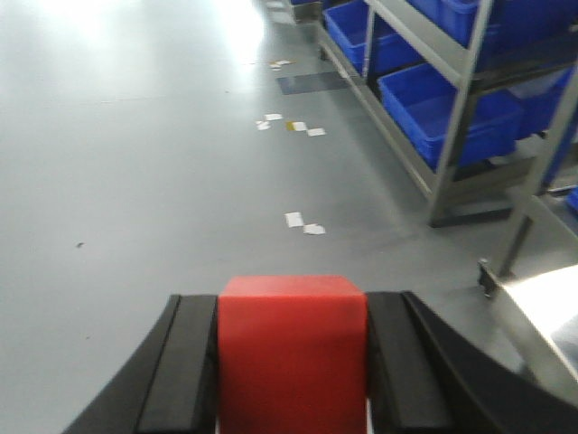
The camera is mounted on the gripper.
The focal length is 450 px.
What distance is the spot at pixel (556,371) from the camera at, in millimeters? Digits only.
328
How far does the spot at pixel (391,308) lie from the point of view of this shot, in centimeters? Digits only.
10.1
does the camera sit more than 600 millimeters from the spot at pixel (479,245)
yes
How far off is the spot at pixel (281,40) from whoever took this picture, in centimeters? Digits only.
254.3
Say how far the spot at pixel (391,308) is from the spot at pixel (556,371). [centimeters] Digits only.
30.2
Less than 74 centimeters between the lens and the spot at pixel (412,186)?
no
